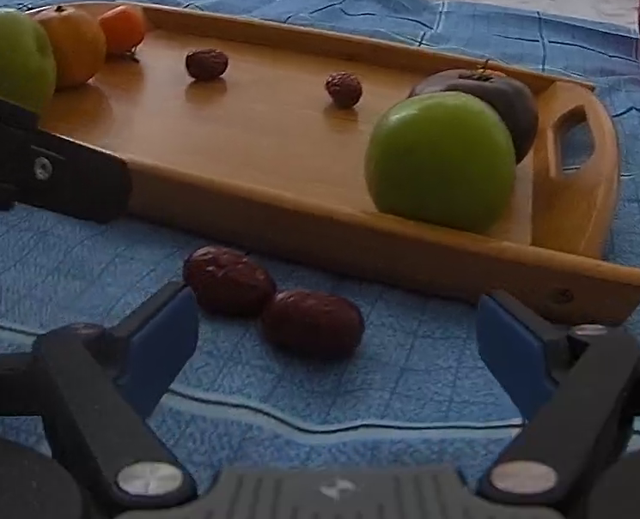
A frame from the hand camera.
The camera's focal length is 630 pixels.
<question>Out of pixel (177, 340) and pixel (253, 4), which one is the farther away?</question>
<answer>pixel (253, 4)</answer>
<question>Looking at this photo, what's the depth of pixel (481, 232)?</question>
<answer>~0.236 meters</answer>
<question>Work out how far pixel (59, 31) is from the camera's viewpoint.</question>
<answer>~0.326 meters</answer>
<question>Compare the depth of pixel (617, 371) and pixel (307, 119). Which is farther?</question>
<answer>pixel (307, 119)</answer>
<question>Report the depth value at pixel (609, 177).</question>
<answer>~0.250 meters</answer>
